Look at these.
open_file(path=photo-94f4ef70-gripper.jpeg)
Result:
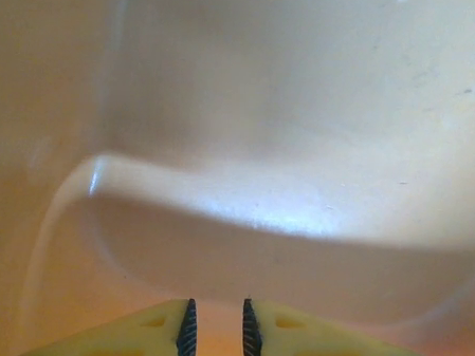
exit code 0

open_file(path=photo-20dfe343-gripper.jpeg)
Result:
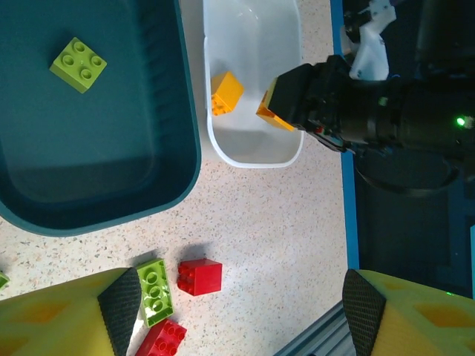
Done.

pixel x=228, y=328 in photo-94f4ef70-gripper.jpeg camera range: 141 mm.
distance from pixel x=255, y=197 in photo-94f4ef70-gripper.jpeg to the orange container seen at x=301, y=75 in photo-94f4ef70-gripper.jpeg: 37 mm.
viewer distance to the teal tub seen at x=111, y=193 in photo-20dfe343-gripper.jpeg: 280 mm.
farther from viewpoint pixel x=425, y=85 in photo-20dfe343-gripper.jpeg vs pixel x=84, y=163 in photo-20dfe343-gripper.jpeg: Pixel x=84, y=163 in photo-20dfe343-gripper.jpeg.
